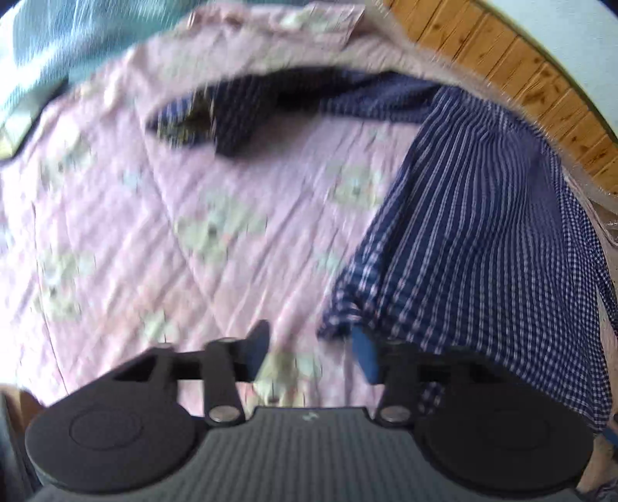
What distance separates the pink quilted bedspread located at column 193, row 232 from the camera? (in centimetres) Format: JSON
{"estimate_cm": 22.2}
the depth at the navy-and-white checked shirt located at column 464, row 216? (in centimetres) Format: JSON
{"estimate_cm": 30.4}
Need to know the nearer one: the surface at column 111, row 349 or the surface at column 265, row 127. Format: JSON
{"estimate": "surface at column 111, row 349"}
What is the depth separation between the surface at column 225, row 61 and the surface at column 423, row 79, the farther of the two? (in centimetres) Format: JSON
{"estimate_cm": 10.6}
Of the surface at column 140, row 272 and the surface at column 468, row 323, which one is farther from the camera? Format: JSON
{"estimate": "surface at column 468, row 323"}
Quick one: depth of the surface at column 133, row 206? (in centimetres) Format: JSON
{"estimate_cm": 21.5}
